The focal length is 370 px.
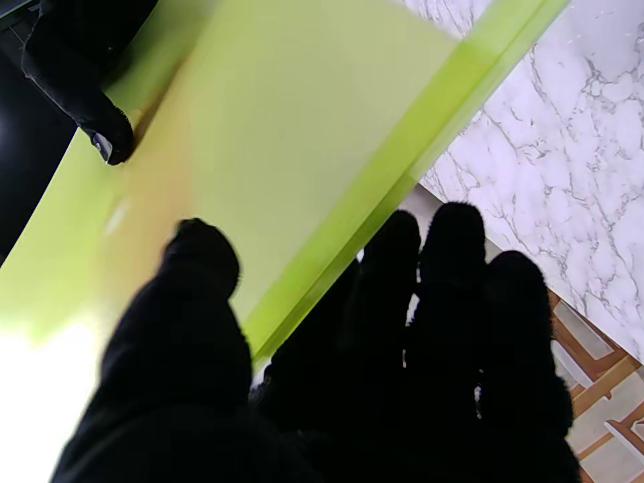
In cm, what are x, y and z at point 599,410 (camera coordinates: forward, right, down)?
(44.6, 35.7, 21.6)

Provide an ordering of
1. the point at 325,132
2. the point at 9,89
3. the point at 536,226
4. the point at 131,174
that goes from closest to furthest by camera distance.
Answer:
the point at 325,132 → the point at 131,174 → the point at 536,226 → the point at 9,89

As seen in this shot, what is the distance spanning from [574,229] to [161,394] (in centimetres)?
40.4

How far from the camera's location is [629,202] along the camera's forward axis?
27.8cm

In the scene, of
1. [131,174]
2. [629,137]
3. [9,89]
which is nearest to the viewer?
[131,174]

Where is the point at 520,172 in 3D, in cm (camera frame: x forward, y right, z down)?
(38.9, 21.4, -7.5)

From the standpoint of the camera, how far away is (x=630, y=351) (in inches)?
14.21

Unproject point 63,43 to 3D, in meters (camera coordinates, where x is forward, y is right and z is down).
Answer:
(0.203, -0.138, -0.105)

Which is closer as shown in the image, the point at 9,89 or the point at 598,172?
the point at 598,172

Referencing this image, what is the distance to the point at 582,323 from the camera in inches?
19.68

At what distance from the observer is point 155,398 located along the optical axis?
0.203 ft

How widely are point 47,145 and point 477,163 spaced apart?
160.35 inches

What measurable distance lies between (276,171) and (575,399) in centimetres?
53.2

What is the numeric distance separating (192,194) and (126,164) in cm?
6.8

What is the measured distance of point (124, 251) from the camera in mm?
181

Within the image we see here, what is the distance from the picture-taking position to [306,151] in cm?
14.2

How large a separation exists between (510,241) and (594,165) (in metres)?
0.207

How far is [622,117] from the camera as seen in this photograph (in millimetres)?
249

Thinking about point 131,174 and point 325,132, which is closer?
point 325,132

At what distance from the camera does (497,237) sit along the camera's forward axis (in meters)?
0.514

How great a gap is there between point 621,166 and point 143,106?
33.1 cm

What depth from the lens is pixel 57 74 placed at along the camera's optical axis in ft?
0.637

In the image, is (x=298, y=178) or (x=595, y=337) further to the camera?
(x=595, y=337)
